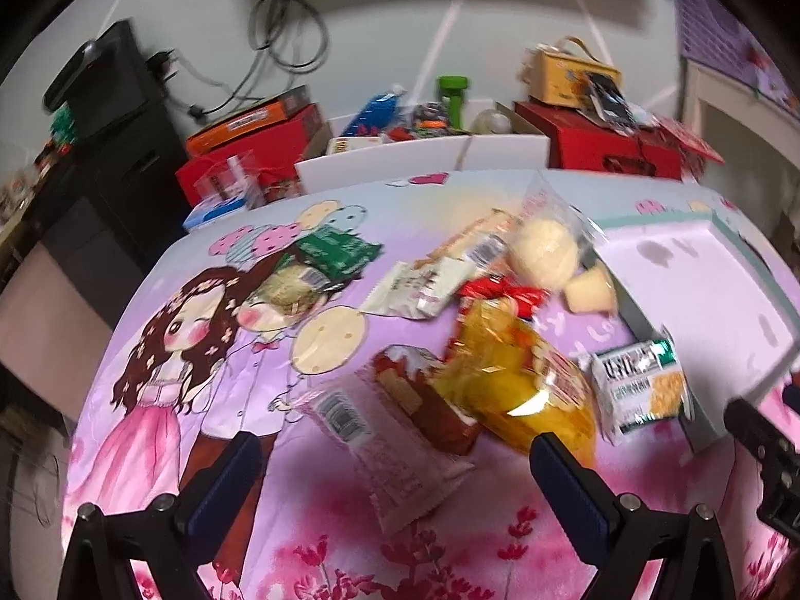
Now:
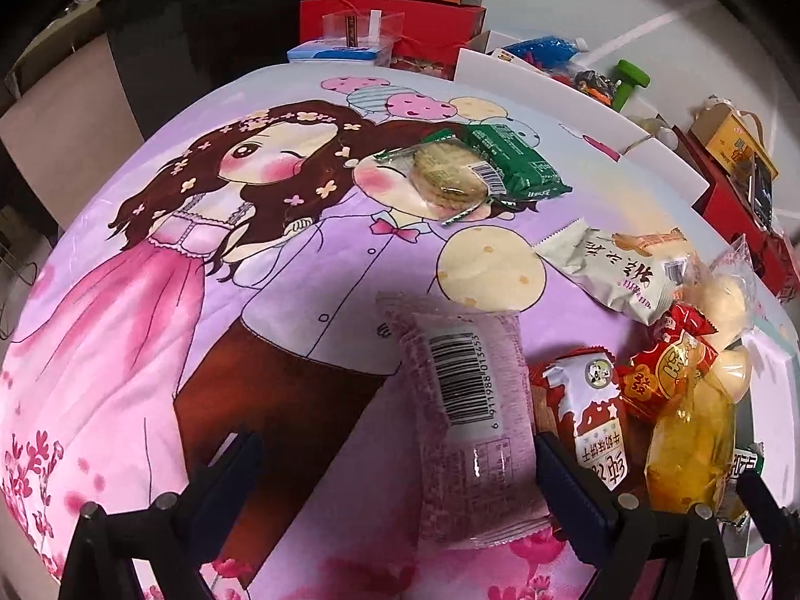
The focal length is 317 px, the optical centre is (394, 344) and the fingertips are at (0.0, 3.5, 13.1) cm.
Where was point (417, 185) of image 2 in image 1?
[274, 308]
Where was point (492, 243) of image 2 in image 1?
[324, 323]
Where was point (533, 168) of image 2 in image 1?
[343, 250]
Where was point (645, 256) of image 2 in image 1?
[435, 262]
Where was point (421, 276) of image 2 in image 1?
[284, 366]
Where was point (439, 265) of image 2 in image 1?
[293, 355]
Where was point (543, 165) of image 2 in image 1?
[352, 243]
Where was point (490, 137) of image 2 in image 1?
[313, 244]
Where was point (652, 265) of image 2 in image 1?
[441, 266]
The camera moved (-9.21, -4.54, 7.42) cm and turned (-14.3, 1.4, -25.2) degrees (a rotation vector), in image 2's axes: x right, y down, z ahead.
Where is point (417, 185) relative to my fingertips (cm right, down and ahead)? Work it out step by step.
In image 1: (274, 308)
Lens distortion: too large to triangulate
Estimated depth ≈ 17.4 cm
Right of the camera ≈ 1.4 cm
Down from the camera ≈ -9.6 cm
Offset = (right, down, depth) − fingertips = (1.4, -9.6, 17.4) − (0.0, 3.5, 13.1) = (1.4, -13.1, 4.3) cm
Is that point where the fingertips would close? no
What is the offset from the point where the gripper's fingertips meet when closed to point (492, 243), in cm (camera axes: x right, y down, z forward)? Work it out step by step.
In image 1: (324, 323)
Lens distortion: small
With the camera's turn undone = (324, 323) rotated by (14.3, -1.4, 25.2) degrees = (346, 210)
Disparity in x = 346 − 492 = -146 px
Pixels from centre = 346 − 394 = -48 px
Depth = (focal length × move right − pixels from centre × move ahead) / disparity = (317 × (-9.21) − (-48) × 7.42) / (-146) = (-2919.57 − (-356.16)) / (-146) = -2563.41 / (-146) = 17.6 cm
Right of the camera ≈ 5.8 cm
Down from the camera ≈ -6.0 cm
Offset = (right, down, depth) − fingertips = (5.8, -6.0, 17.6) − (0.0, 3.5, 13.1) = (5.8, -9.5, 4.5) cm
Is that point where the fingertips would close? no
